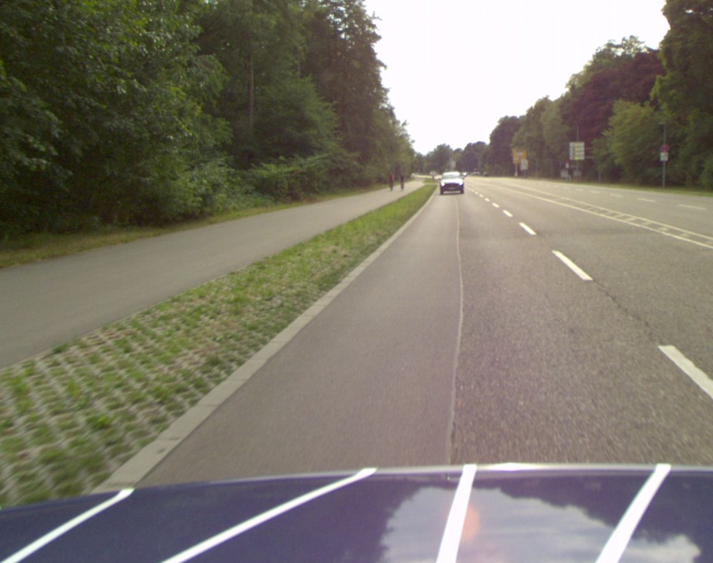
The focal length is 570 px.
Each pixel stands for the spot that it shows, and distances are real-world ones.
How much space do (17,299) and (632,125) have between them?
45667mm

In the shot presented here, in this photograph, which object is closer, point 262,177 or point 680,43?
point 262,177

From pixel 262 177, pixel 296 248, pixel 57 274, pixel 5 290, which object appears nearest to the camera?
pixel 5 290

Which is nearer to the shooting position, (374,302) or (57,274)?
(374,302)

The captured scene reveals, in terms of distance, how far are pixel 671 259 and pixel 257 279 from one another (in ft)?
22.6

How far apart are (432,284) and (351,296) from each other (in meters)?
1.25

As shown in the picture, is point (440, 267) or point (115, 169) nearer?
point (440, 267)

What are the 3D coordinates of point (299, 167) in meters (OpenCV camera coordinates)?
(-2.77, -6.08, 30.75)

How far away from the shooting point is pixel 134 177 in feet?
56.8

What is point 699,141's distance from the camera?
1437 inches

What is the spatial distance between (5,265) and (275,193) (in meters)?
16.7

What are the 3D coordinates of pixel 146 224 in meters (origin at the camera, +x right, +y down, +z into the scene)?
(-5.86, -1.80, 18.20)

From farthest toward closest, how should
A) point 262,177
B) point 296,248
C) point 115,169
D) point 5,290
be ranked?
point 262,177 > point 115,169 > point 296,248 > point 5,290

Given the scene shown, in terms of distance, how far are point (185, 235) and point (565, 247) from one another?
32.9 feet

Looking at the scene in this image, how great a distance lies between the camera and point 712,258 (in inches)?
341

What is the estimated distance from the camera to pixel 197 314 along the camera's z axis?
7.71 meters

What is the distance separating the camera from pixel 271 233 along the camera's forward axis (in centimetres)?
1661

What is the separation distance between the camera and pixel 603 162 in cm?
6038

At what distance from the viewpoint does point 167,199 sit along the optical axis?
55.7 feet

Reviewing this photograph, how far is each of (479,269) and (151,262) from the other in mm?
6540

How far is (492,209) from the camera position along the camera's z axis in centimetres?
2149

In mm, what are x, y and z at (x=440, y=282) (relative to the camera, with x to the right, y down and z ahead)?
(1334, 4, 8797)

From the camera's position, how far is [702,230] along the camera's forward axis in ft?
40.3
